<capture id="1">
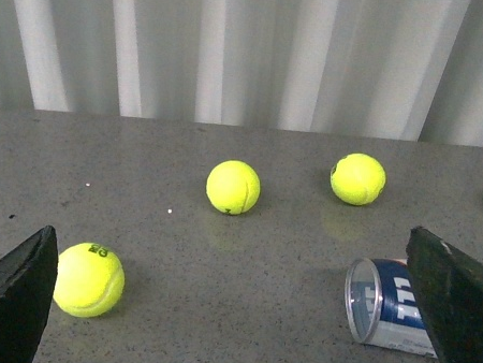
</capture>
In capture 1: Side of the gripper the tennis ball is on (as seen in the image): left
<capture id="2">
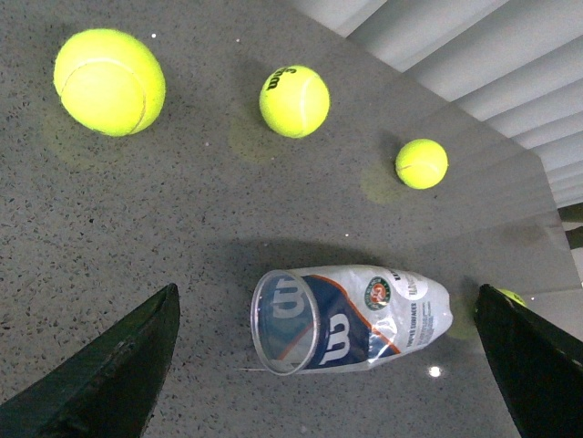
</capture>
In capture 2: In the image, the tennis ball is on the left.
